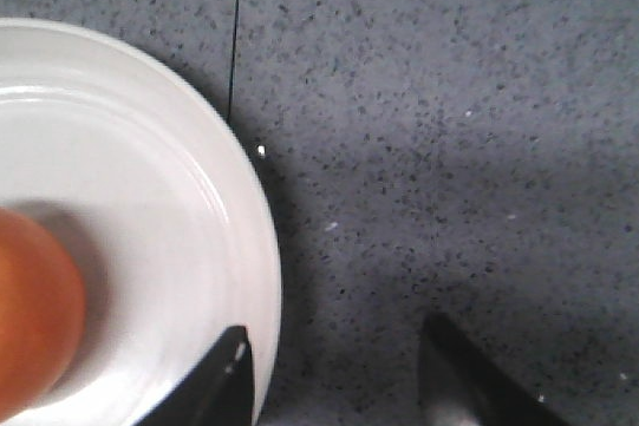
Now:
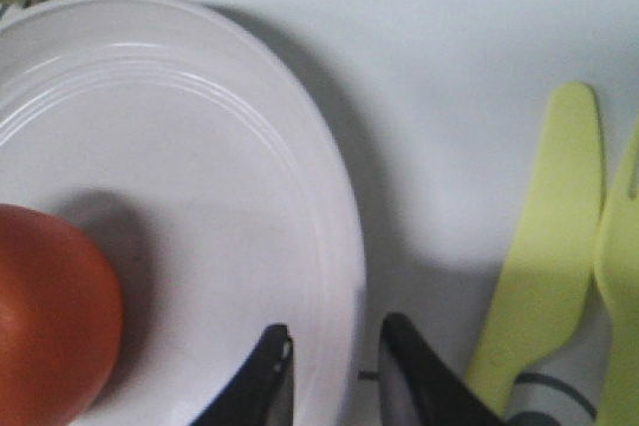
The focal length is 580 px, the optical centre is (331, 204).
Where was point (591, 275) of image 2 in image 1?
out of view
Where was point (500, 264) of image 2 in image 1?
out of view
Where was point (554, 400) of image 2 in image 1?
out of view
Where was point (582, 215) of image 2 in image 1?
out of view
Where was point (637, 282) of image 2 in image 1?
out of view
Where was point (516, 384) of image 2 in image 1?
out of view
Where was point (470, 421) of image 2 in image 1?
on the gripper
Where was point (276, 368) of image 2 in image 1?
on the gripper
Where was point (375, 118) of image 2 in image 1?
out of view
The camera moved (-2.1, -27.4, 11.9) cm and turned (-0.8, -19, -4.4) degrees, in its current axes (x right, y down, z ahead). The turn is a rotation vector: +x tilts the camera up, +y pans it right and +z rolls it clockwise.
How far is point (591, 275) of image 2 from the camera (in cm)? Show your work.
In image 1: out of view, so can't triangulate
Depth by eye ≈ 15.0 cm
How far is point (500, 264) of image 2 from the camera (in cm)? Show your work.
In image 1: out of view, so can't triangulate
Depth by eye ≈ 16.0 cm
